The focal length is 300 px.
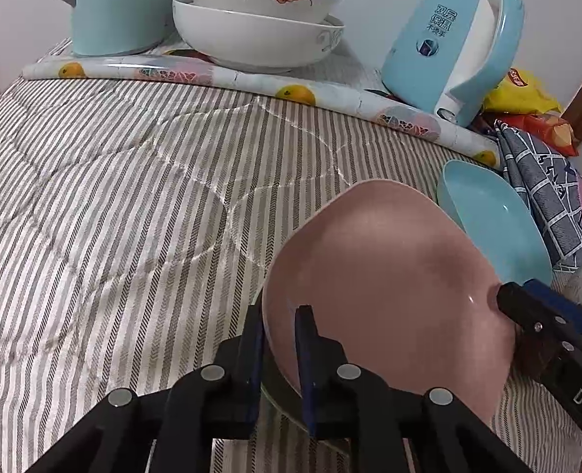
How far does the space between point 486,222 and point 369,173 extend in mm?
135

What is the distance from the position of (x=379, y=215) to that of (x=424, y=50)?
0.859 feet

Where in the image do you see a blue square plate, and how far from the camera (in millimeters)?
(494, 221), 259 millimeters

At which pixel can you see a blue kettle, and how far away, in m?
(455, 45), 0.253 m

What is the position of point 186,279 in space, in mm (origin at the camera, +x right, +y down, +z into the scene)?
(-59, 24, 162)

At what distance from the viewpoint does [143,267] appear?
158mm

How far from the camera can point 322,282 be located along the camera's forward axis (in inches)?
5.57

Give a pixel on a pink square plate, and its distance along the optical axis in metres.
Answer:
[386,280], 0.158 metres

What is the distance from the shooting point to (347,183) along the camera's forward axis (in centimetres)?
23.7

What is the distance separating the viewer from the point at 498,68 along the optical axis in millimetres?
211

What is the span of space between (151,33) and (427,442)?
0.421m

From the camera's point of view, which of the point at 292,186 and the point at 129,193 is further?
the point at 292,186

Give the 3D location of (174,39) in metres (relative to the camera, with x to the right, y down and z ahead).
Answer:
(-0.151, -0.264, 0.315)

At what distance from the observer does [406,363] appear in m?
0.142

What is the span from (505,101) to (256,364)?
490mm

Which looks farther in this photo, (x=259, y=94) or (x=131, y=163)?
(x=259, y=94)

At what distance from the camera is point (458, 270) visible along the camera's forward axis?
0.163 metres

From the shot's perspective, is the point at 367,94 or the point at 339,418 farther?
the point at 367,94

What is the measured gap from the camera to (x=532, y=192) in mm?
263

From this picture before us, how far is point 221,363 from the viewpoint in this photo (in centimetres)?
8.3
